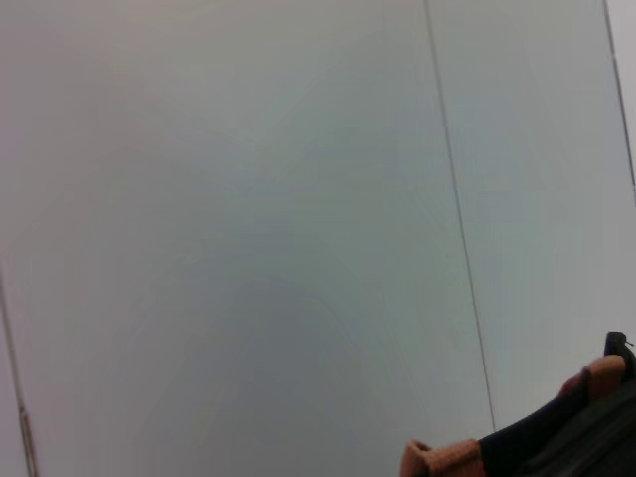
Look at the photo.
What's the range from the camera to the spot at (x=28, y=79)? 14.4 in
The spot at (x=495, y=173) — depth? 25.0 in
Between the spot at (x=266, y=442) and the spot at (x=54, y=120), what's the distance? 11.1 in
